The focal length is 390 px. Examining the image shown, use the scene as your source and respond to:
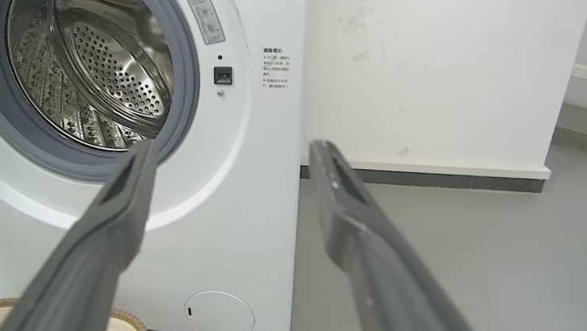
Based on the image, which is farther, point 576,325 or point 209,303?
point 576,325

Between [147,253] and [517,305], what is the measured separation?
0.70 metres

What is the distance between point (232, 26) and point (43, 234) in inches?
17.60

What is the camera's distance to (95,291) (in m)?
0.07

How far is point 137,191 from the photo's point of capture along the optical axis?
91 mm

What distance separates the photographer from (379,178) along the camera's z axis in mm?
1191

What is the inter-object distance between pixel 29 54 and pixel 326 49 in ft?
2.29

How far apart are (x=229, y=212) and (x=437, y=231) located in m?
0.66

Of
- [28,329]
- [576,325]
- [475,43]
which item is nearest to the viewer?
[28,329]

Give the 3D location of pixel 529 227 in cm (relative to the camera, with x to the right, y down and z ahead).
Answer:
(56.4, 14.7, 105.5)

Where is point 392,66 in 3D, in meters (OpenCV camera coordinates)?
(0.249, -0.254, 1.034)

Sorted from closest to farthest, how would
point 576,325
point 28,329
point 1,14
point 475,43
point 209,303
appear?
point 28,329
point 1,14
point 209,303
point 576,325
point 475,43

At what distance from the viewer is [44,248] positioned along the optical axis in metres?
0.59

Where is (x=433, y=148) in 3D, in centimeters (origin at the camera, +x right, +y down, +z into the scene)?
(37.6, -5.1, 114.3)

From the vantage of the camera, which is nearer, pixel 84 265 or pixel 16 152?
pixel 84 265

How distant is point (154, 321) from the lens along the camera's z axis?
2.158ft

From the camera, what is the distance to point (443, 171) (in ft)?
3.82

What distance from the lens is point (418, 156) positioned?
3.799ft

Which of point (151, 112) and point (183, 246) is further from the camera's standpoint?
point (151, 112)

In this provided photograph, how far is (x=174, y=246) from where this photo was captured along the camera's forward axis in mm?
572

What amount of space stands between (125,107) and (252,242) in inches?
21.12

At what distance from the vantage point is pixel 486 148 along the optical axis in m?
1.14

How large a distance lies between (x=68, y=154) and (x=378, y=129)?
0.81 m
